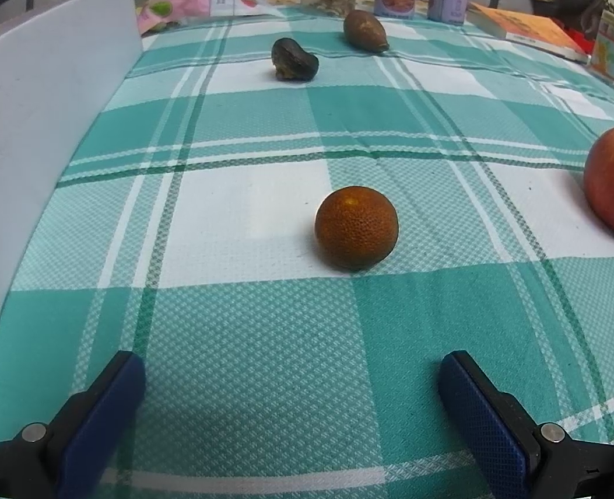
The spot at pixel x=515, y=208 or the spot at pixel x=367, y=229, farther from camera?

the spot at pixel x=515, y=208

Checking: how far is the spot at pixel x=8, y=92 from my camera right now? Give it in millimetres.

around 122 millimeters

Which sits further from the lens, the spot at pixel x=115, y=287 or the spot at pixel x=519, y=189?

the spot at pixel x=519, y=189

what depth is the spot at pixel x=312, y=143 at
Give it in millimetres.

around 200 millimeters

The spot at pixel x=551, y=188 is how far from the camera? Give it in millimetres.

around 182 millimeters

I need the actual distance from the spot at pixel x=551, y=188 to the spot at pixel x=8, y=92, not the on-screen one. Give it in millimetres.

around 310 millimeters

